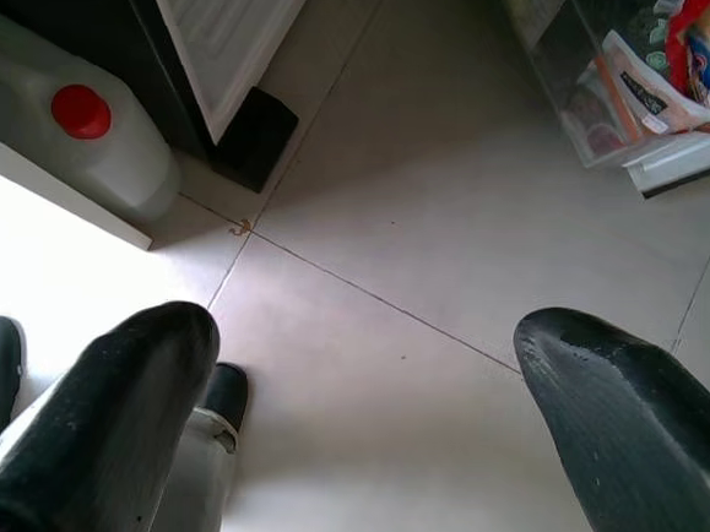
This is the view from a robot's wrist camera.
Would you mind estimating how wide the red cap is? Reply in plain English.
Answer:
Side to side, the width of the red cap is about 4.5 cm.
